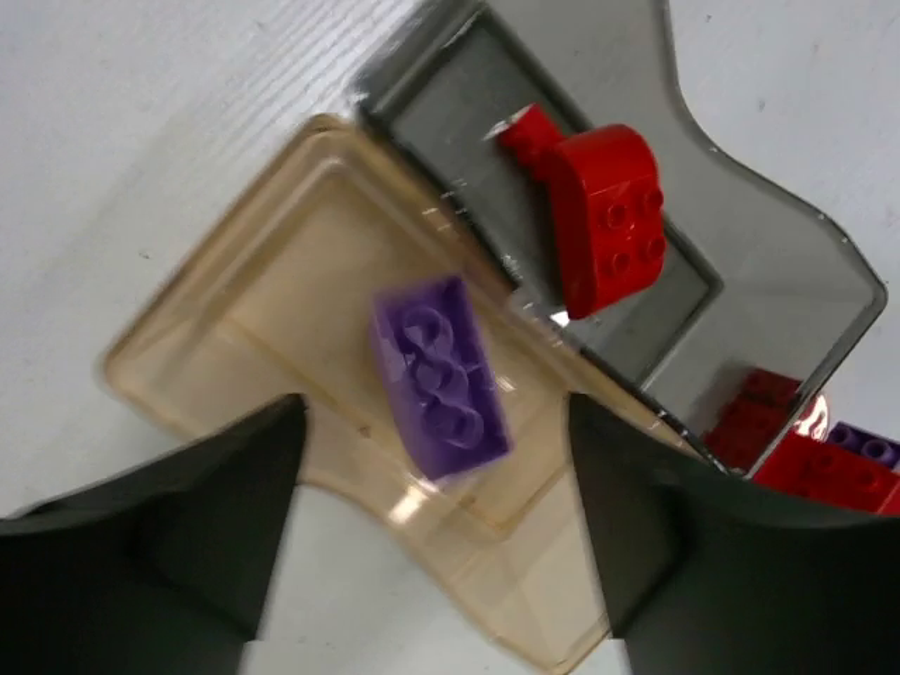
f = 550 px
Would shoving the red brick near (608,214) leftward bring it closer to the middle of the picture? yes
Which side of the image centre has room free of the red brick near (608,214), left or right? left
